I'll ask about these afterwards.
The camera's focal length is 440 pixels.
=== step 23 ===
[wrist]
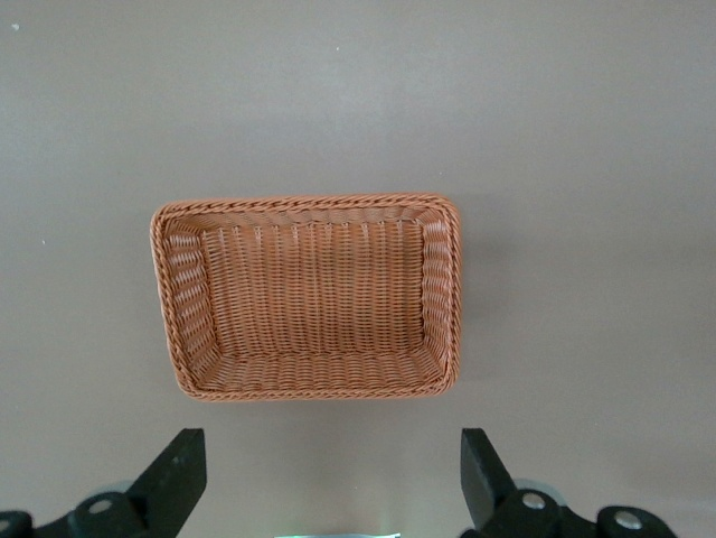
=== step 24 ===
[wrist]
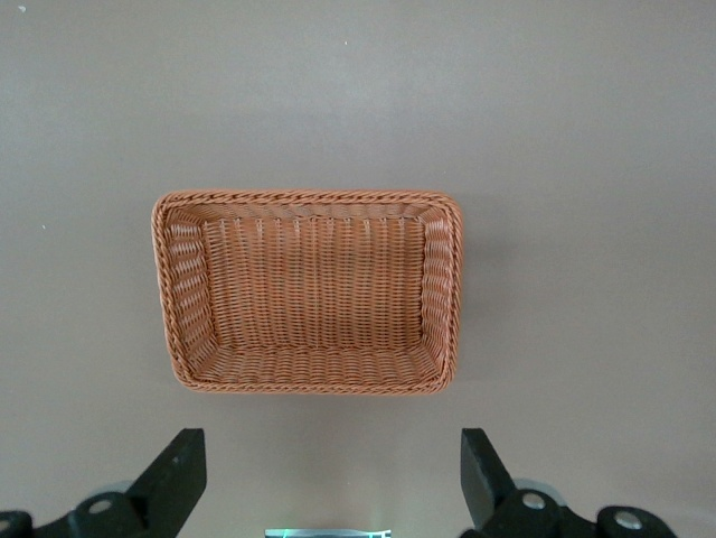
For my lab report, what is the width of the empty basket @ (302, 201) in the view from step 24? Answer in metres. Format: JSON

{"estimate_m": 0.24}

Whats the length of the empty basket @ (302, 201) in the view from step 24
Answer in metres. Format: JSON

{"estimate_m": 0.34}

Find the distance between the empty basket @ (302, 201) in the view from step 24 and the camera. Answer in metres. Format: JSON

{"estimate_m": 0.47}

